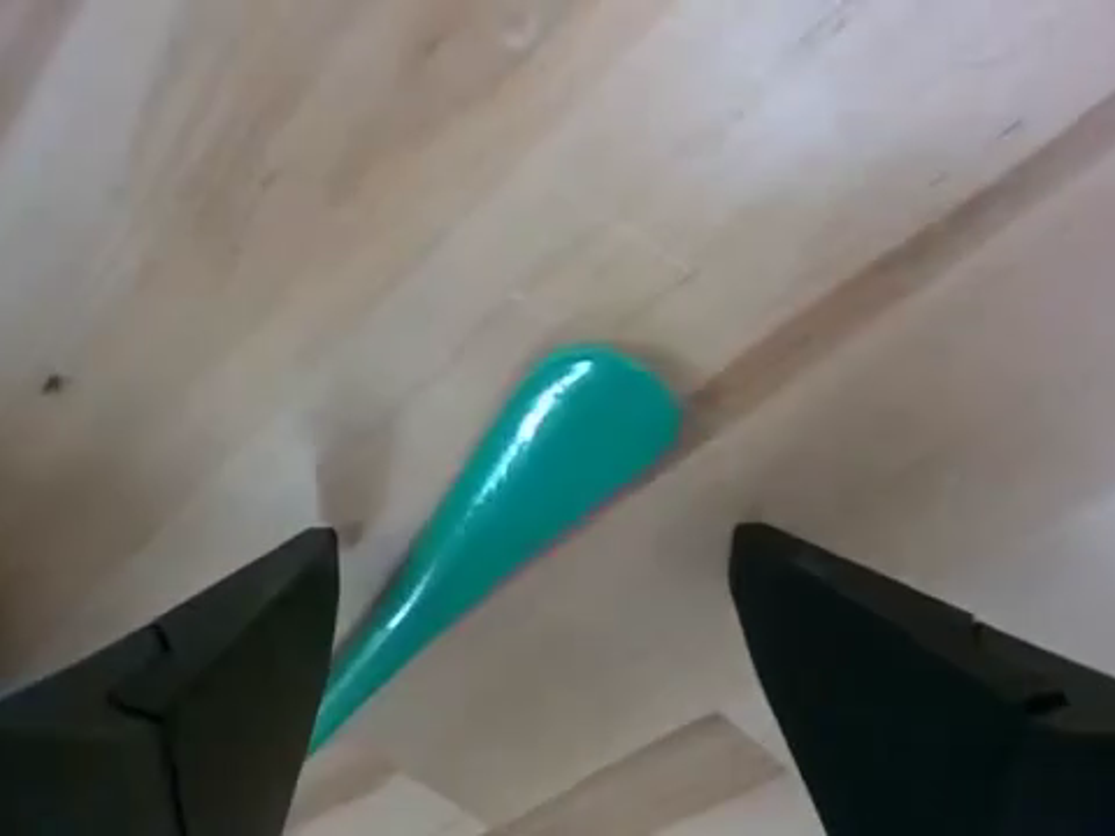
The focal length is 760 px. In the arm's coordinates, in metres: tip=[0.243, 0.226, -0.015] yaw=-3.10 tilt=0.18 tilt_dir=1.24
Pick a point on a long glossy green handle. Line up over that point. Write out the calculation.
Long glossy green handle: pixel (581, 433)
Going straight down, the gripper lands at: (540, 556)
Gap right in the image ≈ 0.004 m
Gap up in the image ≈ 0.024 m
Image right, in the arm's axes = (cos(yaw), sin(yaw)) = (cos(-3.10), sin(-3.10)) = (-0.999, -0.042)
Image up, in the arm's axes = (-sin(yaw), cos(yaw)) = (0.042, -0.999)
Move = gap right × image right + gap up × image up = 0.004 × (-0.999, -0.042) + 0.024 × (0.042, -0.999) = (-0.003, -0.024) m
Target = tip + move = (0.243, 0.226) + (-0.003, -0.024) = (0.240, 0.202) m
Length of the move = √((-0.003)² + (-0.024)²) = 0.024 m
Already lined up (within 0.02 m)? 0.024 ≥ 0.02, so no
